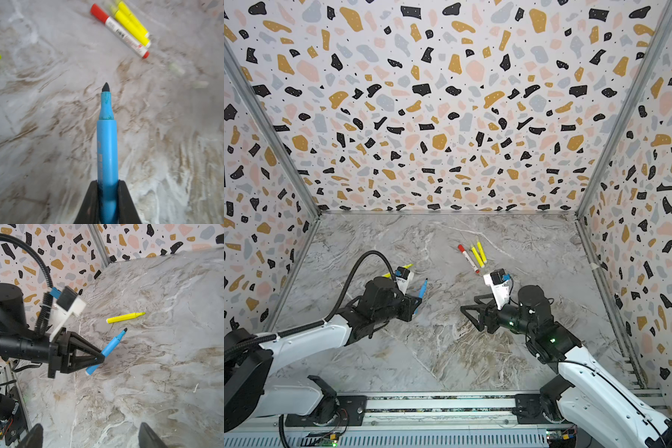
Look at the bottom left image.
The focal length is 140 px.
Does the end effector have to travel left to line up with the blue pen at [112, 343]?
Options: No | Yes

No

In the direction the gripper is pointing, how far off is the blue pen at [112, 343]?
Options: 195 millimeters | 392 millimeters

195 millimeters

